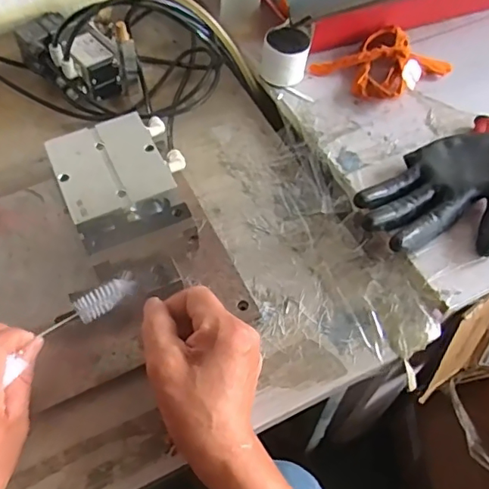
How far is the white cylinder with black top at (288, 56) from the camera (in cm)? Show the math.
Edges: (286, 26), (286, 87)
Real size ≈ 6.8 cm
Size in the image = 87 - 26 = 61 px
Focal length ≈ 510 px
Depth = focal length · real size / size in the image = 510 · 6.8 / 61 = 56.9 cm
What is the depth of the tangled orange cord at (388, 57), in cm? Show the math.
Edges: (308, 72), (451, 67)
Real size ≈ 16.2 cm
Size in the image = √((451 - 308)² + (72 - 67)²) = 143 px
Depth = focal length · real size / size in the image = 510 · 16.2 / 143 = 57.8 cm
